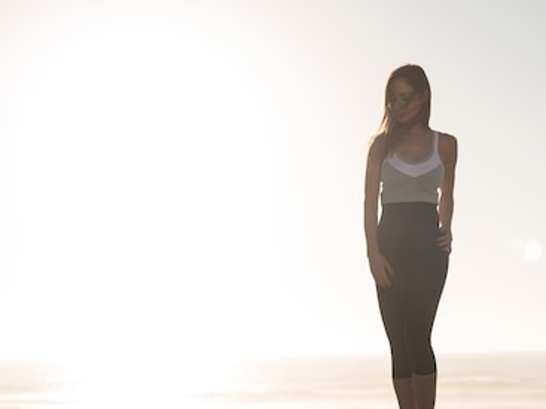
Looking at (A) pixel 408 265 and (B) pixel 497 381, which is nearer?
(A) pixel 408 265

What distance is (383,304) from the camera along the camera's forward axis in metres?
6.53

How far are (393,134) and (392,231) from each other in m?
0.62

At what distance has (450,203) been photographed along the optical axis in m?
6.64

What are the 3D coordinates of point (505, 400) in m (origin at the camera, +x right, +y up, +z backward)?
(13.26, -11.23, -58.48)

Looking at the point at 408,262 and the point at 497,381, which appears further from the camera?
the point at 497,381

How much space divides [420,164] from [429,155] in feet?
0.29

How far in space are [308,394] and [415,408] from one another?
62983mm

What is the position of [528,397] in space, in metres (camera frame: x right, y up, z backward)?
(15.29, -11.57, -61.08)

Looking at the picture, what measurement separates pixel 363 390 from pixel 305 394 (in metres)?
4.23

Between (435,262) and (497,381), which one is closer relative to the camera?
(435,262)

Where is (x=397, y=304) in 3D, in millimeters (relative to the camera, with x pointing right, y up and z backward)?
(782, -624, -6433)

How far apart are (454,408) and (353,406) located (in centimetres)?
582

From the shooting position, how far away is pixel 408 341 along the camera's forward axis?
20.9 feet

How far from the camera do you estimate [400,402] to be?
643 centimetres

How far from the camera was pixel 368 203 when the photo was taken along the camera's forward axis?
6.54 m

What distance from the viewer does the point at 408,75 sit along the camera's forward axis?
6481mm

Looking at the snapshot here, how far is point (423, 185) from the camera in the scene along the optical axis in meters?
6.45

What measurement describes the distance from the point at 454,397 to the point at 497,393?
4657mm

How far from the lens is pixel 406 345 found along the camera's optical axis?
643 centimetres

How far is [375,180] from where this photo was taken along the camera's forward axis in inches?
259
